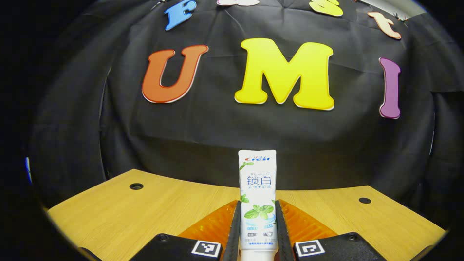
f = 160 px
Query: Between the wooden tabletop at (154, 203) and the toothpaste at (257, 203), which is nearer the lens? Answer in a sentence.
Result: Looking at the toothpaste at (257, 203) and the wooden tabletop at (154, 203), the camera sits closer to the toothpaste.
Query: Is the surface at (217, 203) less than 0.53 metres away from where the picture was taken?
Result: Yep
Query: What is the depth value of the surface at (132, 169)? Answer in a sentence.
Result: From where the picture was taken, the surface at (132, 169) is about 0.611 metres away.
Query: From this vantage point, how far off is the surface at (217, 178)? Answer in a sentence.
Result: The z-distance from the camera to the surface at (217, 178) is 0.546 metres.
